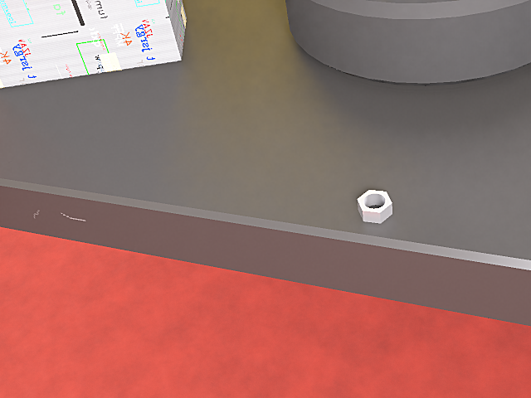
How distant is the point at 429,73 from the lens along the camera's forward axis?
0.25 meters

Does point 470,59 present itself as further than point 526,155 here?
Yes

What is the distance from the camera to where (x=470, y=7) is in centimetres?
23.7

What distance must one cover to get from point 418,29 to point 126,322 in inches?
37.91

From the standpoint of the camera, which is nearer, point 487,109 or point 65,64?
point 487,109

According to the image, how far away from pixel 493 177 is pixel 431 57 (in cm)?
5.4

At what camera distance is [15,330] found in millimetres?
1150

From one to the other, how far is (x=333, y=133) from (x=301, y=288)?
885 mm

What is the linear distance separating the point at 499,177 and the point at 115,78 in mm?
171

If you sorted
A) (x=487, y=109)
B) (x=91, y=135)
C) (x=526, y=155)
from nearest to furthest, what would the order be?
(x=526, y=155) < (x=487, y=109) < (x=91, y=135)

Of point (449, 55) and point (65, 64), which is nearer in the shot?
point (449, 55)

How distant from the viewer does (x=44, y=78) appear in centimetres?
30.9

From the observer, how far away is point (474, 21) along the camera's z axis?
0.783 ft

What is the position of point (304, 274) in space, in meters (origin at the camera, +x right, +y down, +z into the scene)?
(0.013, 0.026, 0.234)

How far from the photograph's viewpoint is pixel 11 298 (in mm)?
1205

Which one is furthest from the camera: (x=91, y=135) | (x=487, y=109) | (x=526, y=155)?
(x=91, y=135)

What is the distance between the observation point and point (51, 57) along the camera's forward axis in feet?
0.99

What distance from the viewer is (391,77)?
0.26m

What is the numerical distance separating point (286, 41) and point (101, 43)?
8.1 centimetres

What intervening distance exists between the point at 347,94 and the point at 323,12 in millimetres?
33

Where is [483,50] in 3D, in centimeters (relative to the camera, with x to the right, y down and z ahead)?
(7.9, -5.4, 24.7)

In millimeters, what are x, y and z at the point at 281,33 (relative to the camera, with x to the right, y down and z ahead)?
(7, -75, 309)

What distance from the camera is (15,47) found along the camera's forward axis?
298mm
